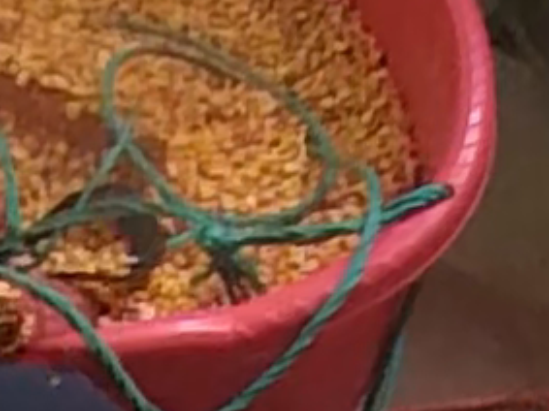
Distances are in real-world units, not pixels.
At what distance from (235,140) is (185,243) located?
14.1 cm

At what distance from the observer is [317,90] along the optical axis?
2.854 feet

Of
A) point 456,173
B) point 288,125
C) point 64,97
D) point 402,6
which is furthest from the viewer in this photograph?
point 402,6

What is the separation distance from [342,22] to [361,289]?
346mm

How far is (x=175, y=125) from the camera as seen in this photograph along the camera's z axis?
0.793m

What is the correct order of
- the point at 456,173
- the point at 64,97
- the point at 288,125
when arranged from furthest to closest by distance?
the point at 288,125, the point at 64,97, the point at 456,173

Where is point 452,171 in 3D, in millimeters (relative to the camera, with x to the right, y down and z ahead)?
(92, -18, 653)

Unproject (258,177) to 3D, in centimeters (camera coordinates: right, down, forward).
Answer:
(-0.9, -1.7, 78.9)

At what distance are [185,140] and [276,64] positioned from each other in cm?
14.6

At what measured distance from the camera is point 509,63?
1132 mm

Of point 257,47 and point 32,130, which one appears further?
point 257,47

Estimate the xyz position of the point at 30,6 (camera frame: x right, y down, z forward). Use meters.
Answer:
(-0.168, -0.137, 0.891)

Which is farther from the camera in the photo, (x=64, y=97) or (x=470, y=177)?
(x=64, y=97)

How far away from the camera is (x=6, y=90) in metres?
0.775

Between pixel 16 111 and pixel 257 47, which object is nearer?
pixel 16 111

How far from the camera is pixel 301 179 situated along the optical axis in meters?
0.796

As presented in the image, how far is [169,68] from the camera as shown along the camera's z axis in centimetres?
83.0

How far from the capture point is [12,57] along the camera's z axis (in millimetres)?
766

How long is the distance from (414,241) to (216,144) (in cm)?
21.3

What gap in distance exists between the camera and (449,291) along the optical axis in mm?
1139

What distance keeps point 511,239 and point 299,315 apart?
55.6cm

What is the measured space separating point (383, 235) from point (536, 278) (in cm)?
53.2

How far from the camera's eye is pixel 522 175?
3.632 feet
